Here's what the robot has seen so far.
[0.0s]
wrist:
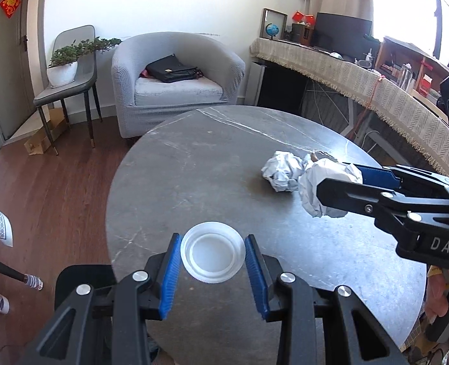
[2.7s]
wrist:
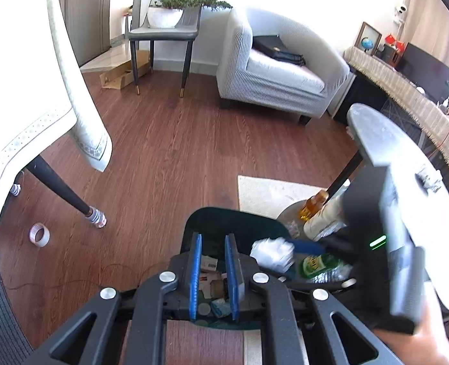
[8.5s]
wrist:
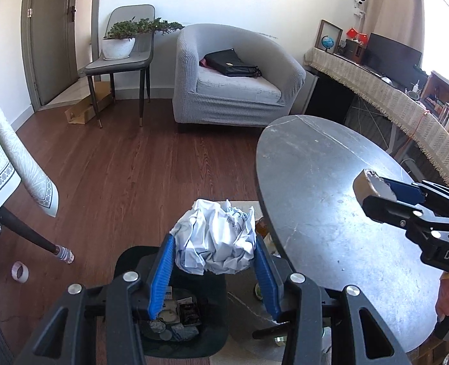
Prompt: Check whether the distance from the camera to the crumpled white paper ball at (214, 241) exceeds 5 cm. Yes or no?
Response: Yes.

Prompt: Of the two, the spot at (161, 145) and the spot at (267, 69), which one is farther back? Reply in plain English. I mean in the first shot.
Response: As for the spot at (161, 145) and the spot at (267, 69), the farther away is the spot at (267, 69).

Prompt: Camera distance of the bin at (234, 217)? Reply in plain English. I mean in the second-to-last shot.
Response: The bin at (234, 217) lies at roughly 39.8 cm from the camera.

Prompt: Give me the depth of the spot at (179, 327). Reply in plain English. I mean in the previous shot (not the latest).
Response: The range from the camera to the spot at (179, 327) is 43.9 cm.

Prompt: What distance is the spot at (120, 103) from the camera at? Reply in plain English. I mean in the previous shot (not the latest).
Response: The camera depth at the spot at (120, 103) is 102.6 cm.

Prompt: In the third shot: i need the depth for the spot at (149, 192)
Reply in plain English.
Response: The camera sees the spot at (149, 192) at a depth of 81.5 cm.

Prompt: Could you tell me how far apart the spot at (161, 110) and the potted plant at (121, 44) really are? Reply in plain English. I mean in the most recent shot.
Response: Going straight from the spot at (161, 110) to the potted plant at (121, 44) covers 59.5 cm.

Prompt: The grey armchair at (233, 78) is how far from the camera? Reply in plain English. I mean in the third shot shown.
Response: In camera coordinates, the grey armchair at (233, 78) has a depth of 99.8 cm.

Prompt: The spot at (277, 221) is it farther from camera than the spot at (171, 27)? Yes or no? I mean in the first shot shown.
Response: No.

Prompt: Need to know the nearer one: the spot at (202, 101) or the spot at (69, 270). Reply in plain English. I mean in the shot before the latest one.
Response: Weighing the spot at (202, 101) against the spot at (69, 270) for camera distance, the nearer is the spot at (69, 270).

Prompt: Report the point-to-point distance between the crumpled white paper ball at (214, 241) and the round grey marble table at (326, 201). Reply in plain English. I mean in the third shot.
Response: The straight-line distance between the crumpled white paper ball at (214, 241) and the round grey marble table at (326, 201) is 16.6 cm.

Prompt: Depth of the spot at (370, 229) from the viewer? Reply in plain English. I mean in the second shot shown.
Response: The picture puts the spot at (370, 229) at a depth of 7.7 cm.

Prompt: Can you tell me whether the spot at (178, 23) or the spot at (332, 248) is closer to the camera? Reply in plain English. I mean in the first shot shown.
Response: Out of the spot at (178, 23) and the spot at (332, 248), closest to the camera is the spot at (332, 248).

